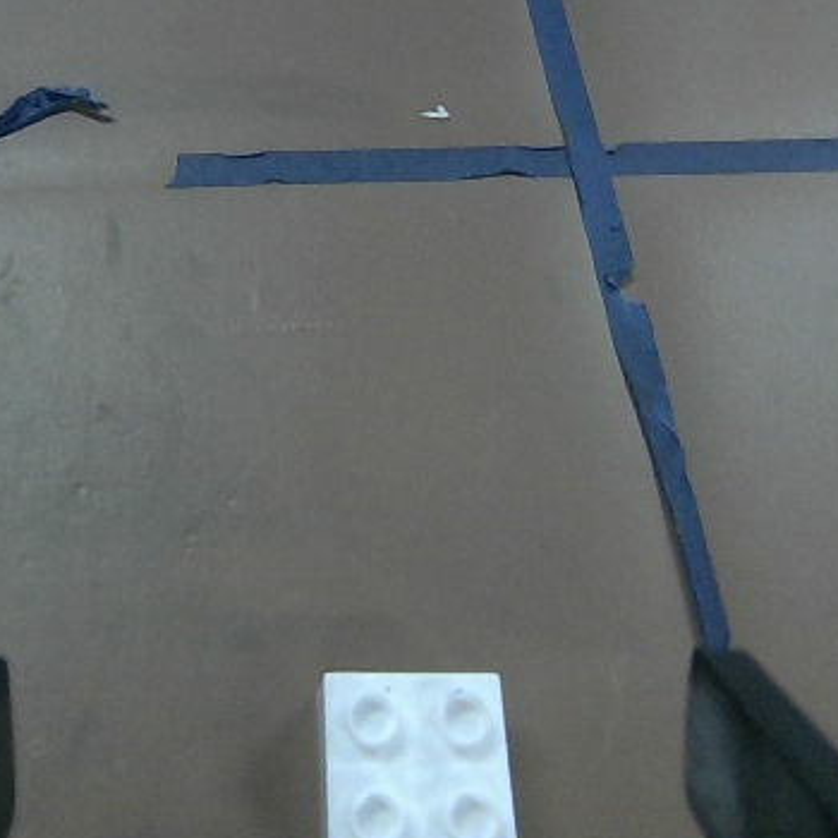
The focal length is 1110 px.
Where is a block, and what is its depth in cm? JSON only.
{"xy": [417, 757], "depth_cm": 18.6}
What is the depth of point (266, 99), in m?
0.28
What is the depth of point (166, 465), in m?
0.23
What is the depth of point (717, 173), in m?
0.28
